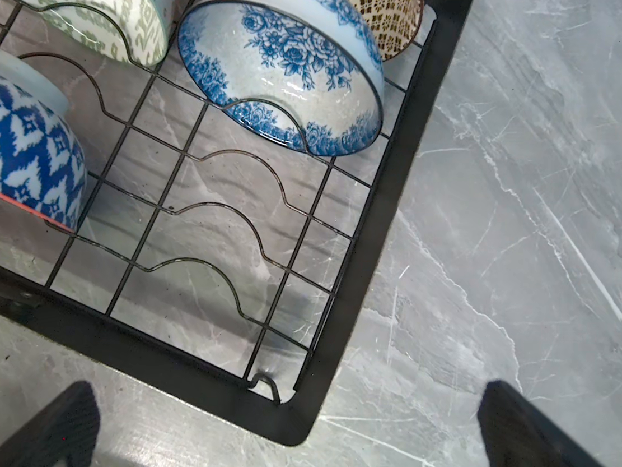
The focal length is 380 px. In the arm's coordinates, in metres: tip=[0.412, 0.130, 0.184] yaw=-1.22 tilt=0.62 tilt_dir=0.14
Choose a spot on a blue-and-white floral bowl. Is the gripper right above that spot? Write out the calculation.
Blue-and-white floral bowl: pixel (276, 40)
Going straight down, the gripper lands at: (255, 299)
Error right in the image ≈ 0.010 m
Error up in the image ≈ 0.155 m
Image right, in the arm's axes = (cos(yaw), sin(yaw)) = (cos(-1.22), sin(-1.22)) = (0.344, -0.939)
Image up, in the arm's axes = (-sin(yaw), cos(yaw)) = (0.939, 0.344)
Move = error right * image right + error up * image up = 0.010 * (0.344, -0.939) + 0.155 * (0.939, 0.344) = (0.149, 0.044) m
New position = tip + move = (0.412, 0.130) + (0.149, 0.044) = (0.561, 0.174) m
Distance to move = sqrt(0.149^2 + 0.044^2) = 0.155 m
Lined up (within 0.02 m)? 0.155 >= 0.02, so no
